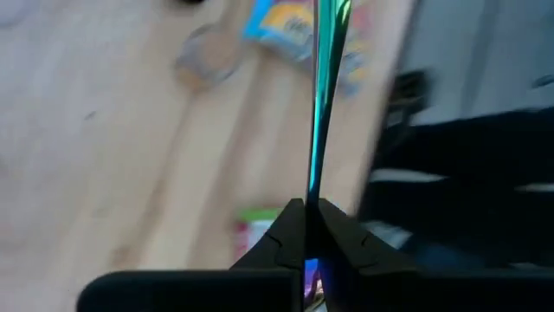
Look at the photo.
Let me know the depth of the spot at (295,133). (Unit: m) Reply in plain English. The depth is 0.303 m.
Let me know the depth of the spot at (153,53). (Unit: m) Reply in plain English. The depth is 0.228 m.
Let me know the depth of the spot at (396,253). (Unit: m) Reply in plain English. The depth is 0.064 m.
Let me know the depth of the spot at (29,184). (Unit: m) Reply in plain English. The depth is 0.192 m.
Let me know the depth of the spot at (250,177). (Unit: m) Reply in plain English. The depth is 0.278 m.
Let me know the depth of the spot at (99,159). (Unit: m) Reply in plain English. The depth is 0.212 m.
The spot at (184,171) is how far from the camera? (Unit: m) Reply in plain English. It's about 0.245 m away.
